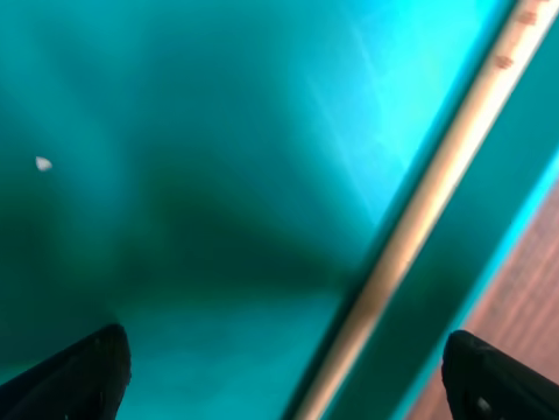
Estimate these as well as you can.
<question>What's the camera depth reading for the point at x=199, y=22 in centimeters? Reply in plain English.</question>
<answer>The point at x=199, y=22 appears at a camera distance of 7.1 centimeters.</answer>
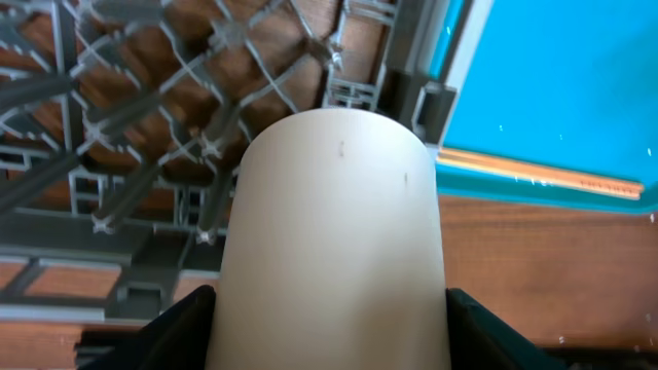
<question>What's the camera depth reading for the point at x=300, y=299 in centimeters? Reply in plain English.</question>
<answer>The point at x=300, y=299 appears at a camera distance of 7.0 centimeters.</answer>
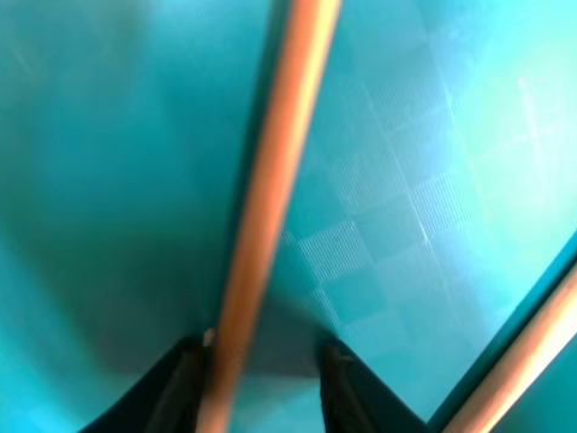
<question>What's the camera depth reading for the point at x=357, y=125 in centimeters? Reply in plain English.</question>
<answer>The point at x=357, y=125 appears at a camera distance of 7.5 centimeters.</answer>
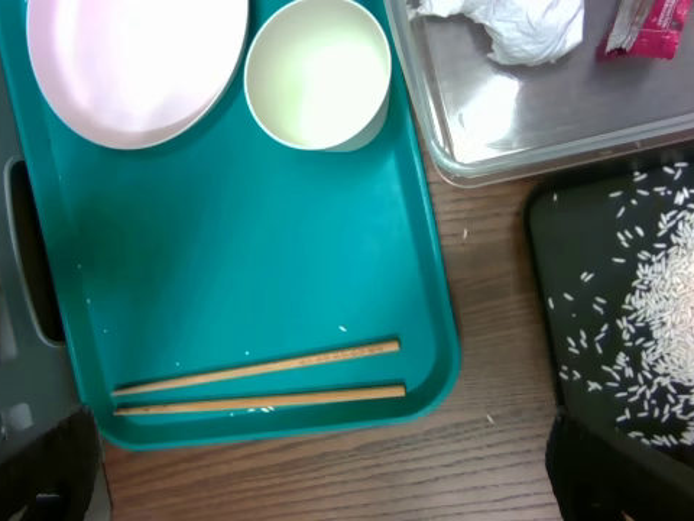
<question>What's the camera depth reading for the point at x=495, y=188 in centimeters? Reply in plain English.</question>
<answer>The point at x=495, y=188 appears at a camera distance of 30.5 centimeters.</answer>
